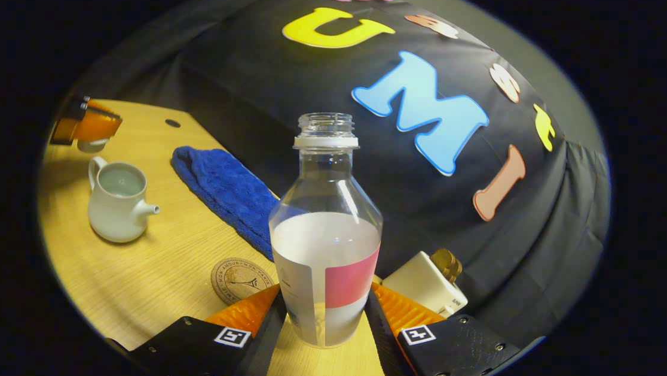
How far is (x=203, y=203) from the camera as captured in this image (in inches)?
11.19

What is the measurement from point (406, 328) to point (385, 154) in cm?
43.5

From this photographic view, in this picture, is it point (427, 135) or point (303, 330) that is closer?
point (303, 330)

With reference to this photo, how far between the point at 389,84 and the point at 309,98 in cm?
21.9

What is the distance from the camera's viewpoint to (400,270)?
41.3 cm

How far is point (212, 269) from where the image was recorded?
0.611 feet

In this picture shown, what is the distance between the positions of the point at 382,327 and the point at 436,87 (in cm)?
60.6

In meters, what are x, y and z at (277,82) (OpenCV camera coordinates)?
(-0.156, -0.350, 0.456)

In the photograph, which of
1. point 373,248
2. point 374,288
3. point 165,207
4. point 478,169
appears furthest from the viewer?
point 478,169

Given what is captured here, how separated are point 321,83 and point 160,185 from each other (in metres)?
0.461

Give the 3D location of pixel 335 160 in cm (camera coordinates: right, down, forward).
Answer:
(0.1, -1.4, 8.7)

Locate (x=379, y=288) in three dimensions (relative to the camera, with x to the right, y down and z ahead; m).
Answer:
(0.035, 0.082, 0.118)

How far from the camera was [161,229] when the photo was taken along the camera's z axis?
0.567ft

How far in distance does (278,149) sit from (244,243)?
11.77 inches

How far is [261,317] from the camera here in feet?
0.257

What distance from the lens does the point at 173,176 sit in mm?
274

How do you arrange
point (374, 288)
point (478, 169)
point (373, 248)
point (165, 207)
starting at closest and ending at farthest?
1. point (373, 248)
2. point (374, 288)
3. point (165, 207)
4. point (478, 169)

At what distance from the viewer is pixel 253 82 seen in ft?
1.533

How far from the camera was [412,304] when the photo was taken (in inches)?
3.57

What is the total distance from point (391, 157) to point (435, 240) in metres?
0.290

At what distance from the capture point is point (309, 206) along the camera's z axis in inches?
3.28

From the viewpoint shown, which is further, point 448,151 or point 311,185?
point 448,151
